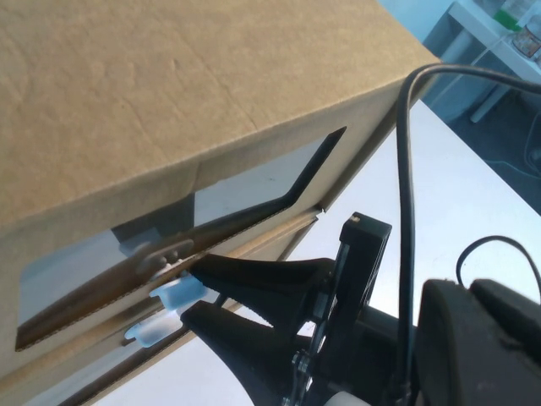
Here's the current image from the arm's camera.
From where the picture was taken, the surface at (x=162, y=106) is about 0.173 metres away.
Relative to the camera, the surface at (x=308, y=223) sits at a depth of 0.369 metres.
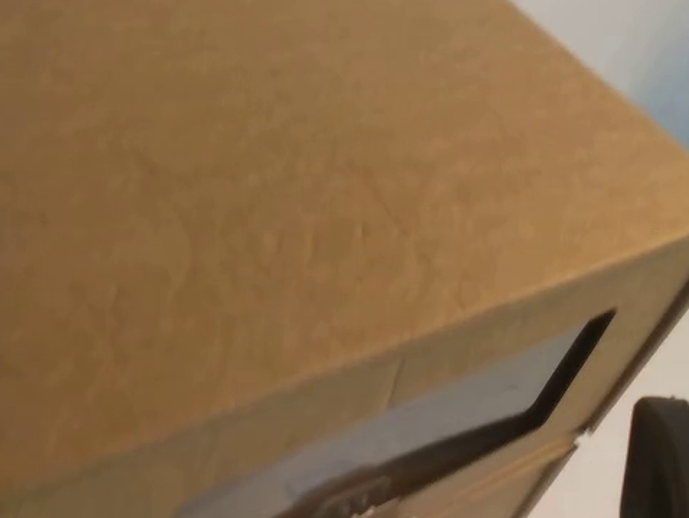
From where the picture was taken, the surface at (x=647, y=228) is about 0.287 metres away.
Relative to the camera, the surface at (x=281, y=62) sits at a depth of 0.306 metres.
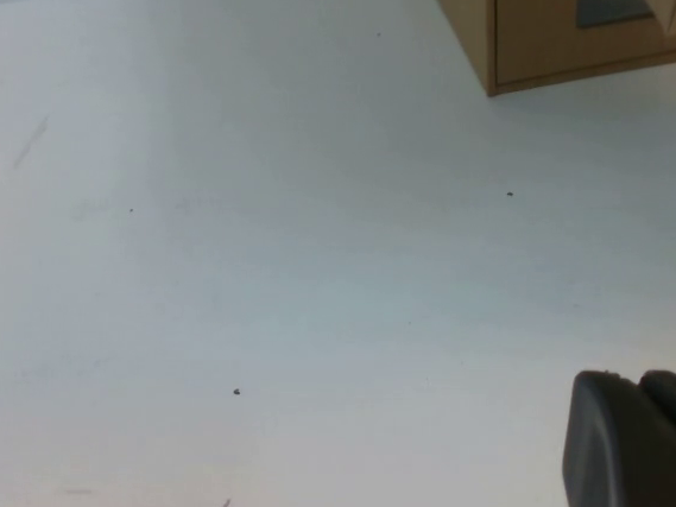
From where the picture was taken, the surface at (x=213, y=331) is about 0.318 metres away.
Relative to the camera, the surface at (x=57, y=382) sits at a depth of 0.313 metres.
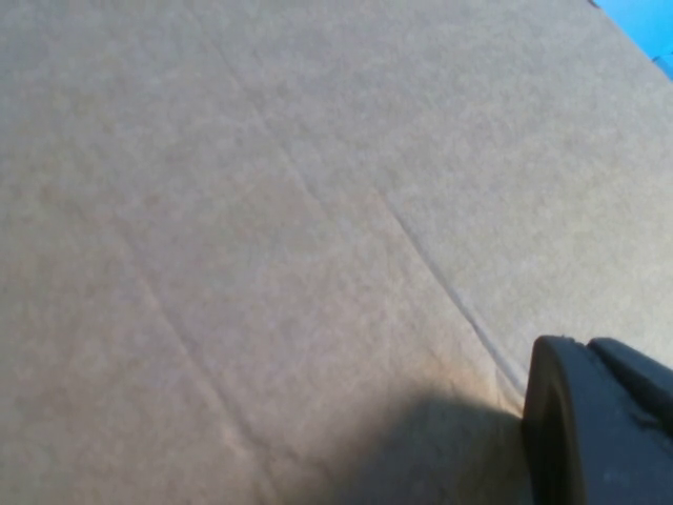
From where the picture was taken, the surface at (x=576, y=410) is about 0.088 metres away.
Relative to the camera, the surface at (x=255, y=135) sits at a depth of 0.144 metres.
